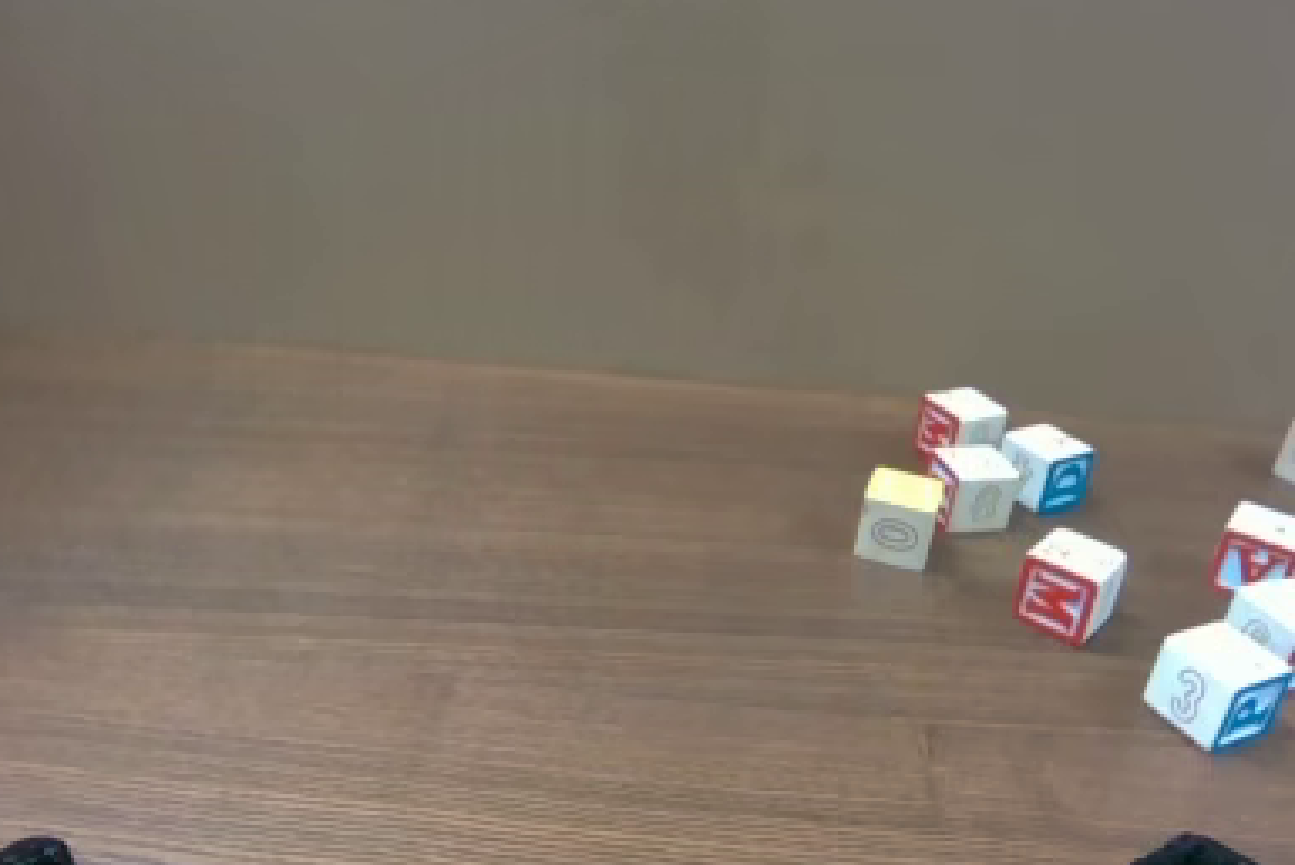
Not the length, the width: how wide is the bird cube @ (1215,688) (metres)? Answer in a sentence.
A gripper closing on the bird cube @ (1215,688) needs an opening of about 0.044 m.

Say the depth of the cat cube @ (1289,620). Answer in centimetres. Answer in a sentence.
The cat cube @ (1289,620) has a depth from the camera of 39.3 cm.

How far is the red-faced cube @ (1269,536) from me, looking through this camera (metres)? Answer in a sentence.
In camera coordinates, the red-faced cube @ (1269,536) has a depth of 0.446 m.

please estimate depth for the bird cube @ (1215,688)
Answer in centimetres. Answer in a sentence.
Relative to the camera, the bird cube @ (1215,688) sits at a depth of 36.5 cm.

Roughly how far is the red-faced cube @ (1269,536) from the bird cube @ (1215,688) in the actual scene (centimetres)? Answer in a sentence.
As the crow flies, the red-faced cube @ (1269,536) to the bird cube @ (1215,688) is 11.6 cm.

